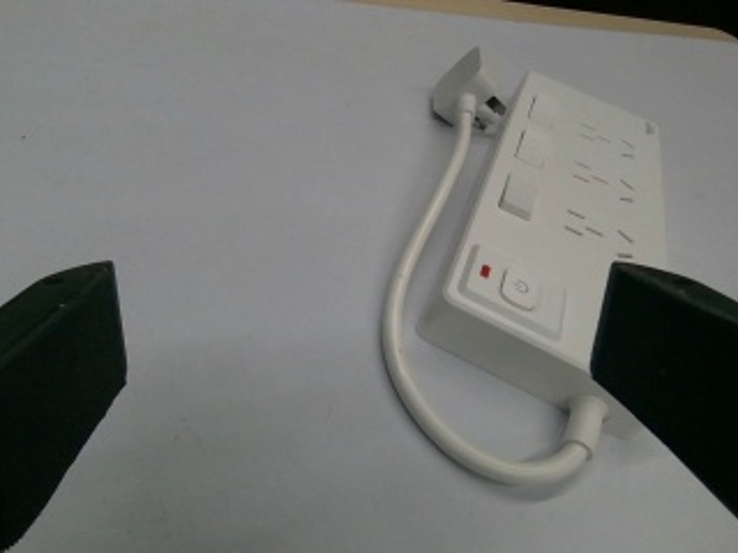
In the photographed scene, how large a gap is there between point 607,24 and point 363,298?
502mm

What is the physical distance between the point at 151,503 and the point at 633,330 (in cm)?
12.4

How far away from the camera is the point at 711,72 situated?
0.478 m

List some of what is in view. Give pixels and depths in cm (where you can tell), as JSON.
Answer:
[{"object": "power strip", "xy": [559, 217], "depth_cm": 22.7}, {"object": "cord", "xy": [400, 286]}]

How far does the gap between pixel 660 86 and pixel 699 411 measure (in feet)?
1.403

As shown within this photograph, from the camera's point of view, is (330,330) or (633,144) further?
(633,144)

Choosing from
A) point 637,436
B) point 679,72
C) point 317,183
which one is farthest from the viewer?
point 679,72

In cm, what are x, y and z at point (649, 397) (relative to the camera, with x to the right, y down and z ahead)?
(4.7, 2.1, 8.9)

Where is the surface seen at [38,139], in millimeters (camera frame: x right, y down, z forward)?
(-141, -59, 201)

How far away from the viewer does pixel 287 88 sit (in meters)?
0.277

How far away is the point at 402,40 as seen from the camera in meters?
0.357

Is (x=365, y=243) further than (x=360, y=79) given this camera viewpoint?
No

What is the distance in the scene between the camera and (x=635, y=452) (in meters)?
0.189

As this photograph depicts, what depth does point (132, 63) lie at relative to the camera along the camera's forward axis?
25.2cm

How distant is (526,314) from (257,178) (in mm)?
128

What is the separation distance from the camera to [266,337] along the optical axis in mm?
174

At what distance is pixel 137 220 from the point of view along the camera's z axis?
18.9 centimetres

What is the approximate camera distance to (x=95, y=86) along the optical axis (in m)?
0.233
